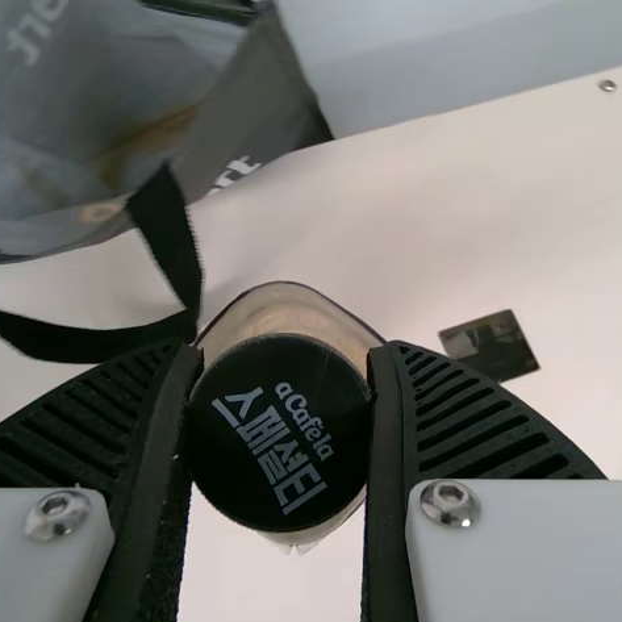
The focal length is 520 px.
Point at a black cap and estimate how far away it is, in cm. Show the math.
Pixel: (278, 413)
Edges: (278, 334), (278, 531)
Size in the image = 531 − 334 = 197 px
Physical size ≈ 3.9 cm
Depth = focal length × physical size / size in the image = 520 × 3.9 / 197 = 10.3 cm
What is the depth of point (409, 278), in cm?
40.8
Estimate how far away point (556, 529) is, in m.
0.06
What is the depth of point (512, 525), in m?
0.07
